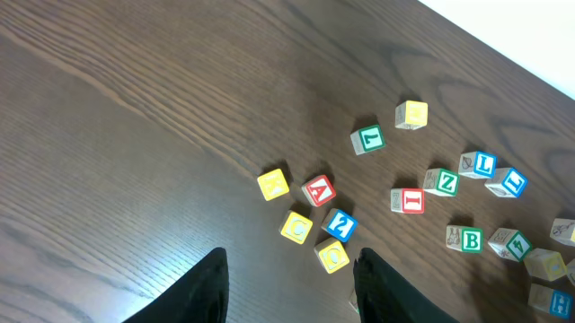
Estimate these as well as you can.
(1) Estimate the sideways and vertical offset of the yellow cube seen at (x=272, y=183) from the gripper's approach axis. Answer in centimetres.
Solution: Left: 2.0 cm / down: 10.4 cm
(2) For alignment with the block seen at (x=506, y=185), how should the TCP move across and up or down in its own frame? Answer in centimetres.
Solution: Right: 29.0 cm / down: 12.6 cm
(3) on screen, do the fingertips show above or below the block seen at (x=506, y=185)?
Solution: Below
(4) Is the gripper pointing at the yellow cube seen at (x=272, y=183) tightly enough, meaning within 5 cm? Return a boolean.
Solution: False
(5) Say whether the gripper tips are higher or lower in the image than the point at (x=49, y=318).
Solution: Higher
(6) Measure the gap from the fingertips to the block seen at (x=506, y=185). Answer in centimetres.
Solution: Approximately 41.1 cm
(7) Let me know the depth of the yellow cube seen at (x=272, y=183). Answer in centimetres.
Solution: Approximately 34.8 cm
